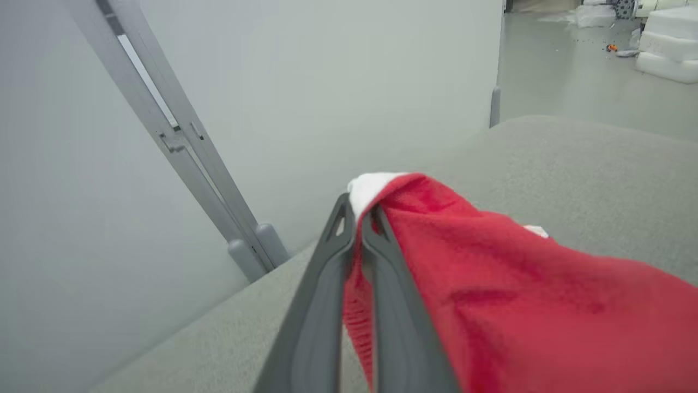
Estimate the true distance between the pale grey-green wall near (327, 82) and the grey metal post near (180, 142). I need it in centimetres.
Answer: My estimate is 31.1 cm.
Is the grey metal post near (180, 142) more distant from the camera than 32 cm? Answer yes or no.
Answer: Yes.
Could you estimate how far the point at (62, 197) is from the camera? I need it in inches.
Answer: Roughly 15.1 in.
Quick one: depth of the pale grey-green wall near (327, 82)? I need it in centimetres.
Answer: 57.3 cm, roughly.
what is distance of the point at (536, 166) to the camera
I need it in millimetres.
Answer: Somewhere near 374 mm.
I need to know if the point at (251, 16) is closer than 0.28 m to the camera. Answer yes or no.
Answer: No.
